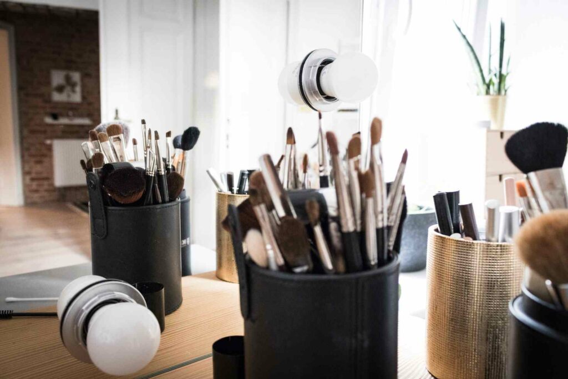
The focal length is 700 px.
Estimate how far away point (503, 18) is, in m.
2.798
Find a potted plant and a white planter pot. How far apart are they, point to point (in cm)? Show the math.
Potted plant: at (490, 79), depth ≈ 260.6 cm
White planter pot: at (493, 110), depth ≈ 256.1 cm
Offset across the image ≈ 11.9 cm
Depth offset = 260.6 - 256.1 = 4.5 cm
Straight-line distance = √(offset across the image² + depth offset²) = √(11.9² + 4.5²) = 12.7 cm
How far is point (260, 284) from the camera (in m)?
1.155
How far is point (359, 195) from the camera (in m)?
1.157
